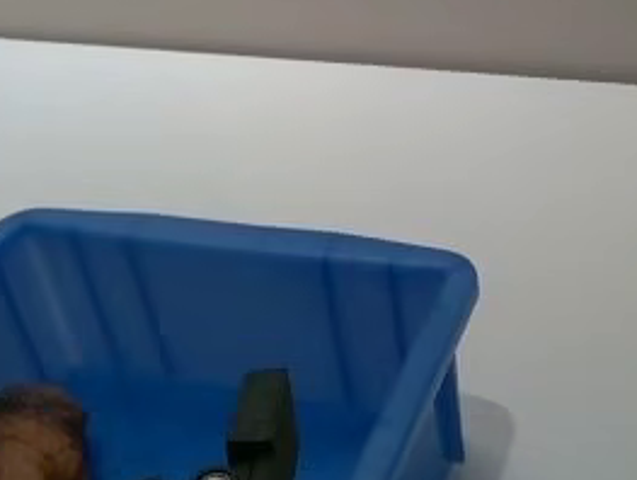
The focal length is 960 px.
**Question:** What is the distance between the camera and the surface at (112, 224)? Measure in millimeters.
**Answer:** 346 mm

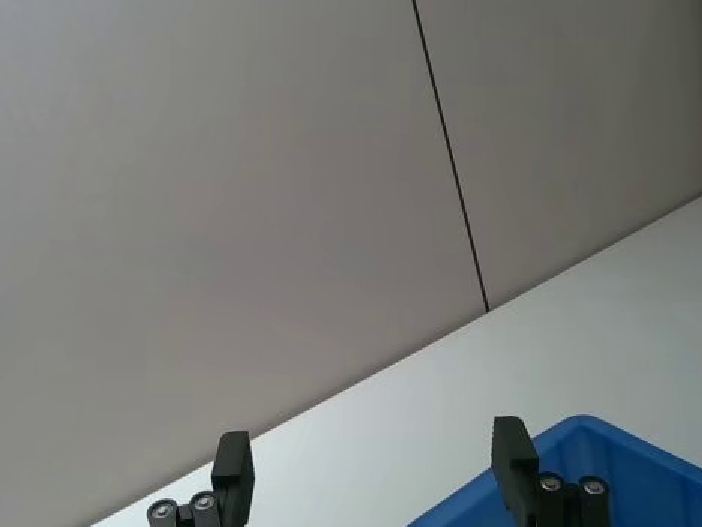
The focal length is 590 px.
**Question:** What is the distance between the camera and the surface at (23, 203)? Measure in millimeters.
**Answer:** 431 mm

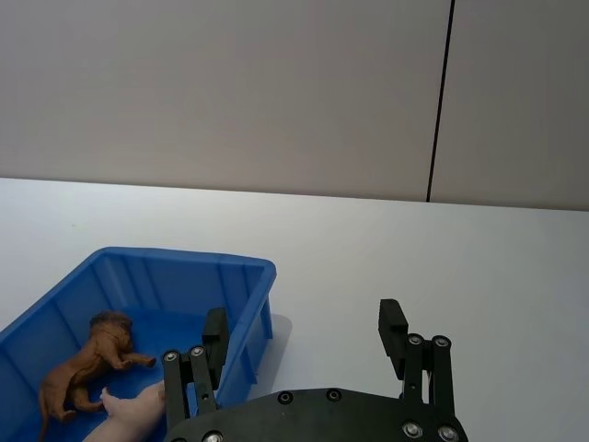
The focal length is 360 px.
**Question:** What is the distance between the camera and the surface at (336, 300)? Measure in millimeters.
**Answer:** 362 mm

